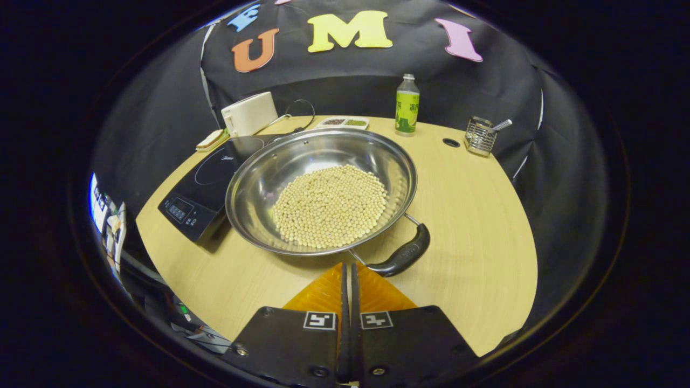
1. Which one is deeper in the image, the green bottle @ (406, 104) or the small tray @ (342, 123)?
a. the green bottle
b. the small tray
b
2. How far are the steel pot @ (280, 161) and the black induction cooktop @ (201, 186) from each other?
a. 10.6 centimetres
b. 18.6 centimetres
b
3. What's the camera depth reading for the wooden table @ (475, 226)?
a. 47.8 centimetres
b. 101.1 centimetres
c. 10.7 centimetres
d. 22.6 centimetres
d
4. Which sits closer to the camera, the white toaster @ (248, 113) or the black induction cooktop @ (201, 186), in this frame?
a. the white toaster
b. the black induction cooktop
b
5. Please tell me the depth of pixel (212, 266) as seen from the camera.
a. 62.7 centimetres
b. 10.9 centimetres
c. 19.6 centimetres
d. 35.1 centimetres
c
